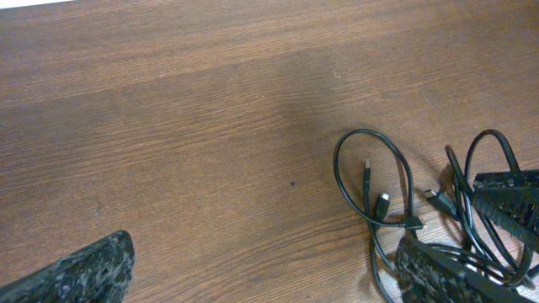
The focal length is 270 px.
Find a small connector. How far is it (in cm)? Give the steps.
Pixel: (439, 200)
Edge pixels: (427, 190), (457, 216)
Apparent span = √((457 − 427)² + (216 − 190)²) = 40 px
Physical span ≈ 4.9 cm
Depth = focal length × physical span / apparent span = 270 × 4.9 / 40 = 33.1 cm
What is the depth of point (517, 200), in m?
0.194
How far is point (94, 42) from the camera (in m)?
0.361
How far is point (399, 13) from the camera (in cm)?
44.6
